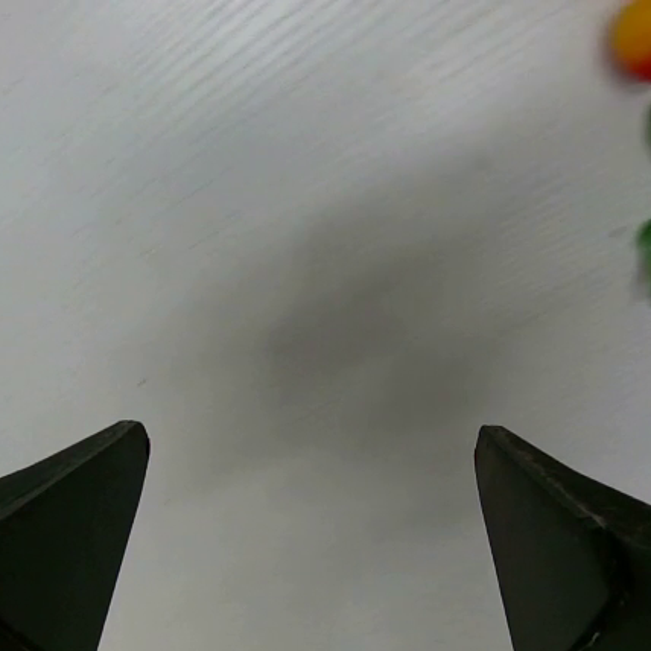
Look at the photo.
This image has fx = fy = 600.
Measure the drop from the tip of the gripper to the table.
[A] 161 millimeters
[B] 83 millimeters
B
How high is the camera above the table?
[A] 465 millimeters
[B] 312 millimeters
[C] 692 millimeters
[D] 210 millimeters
D
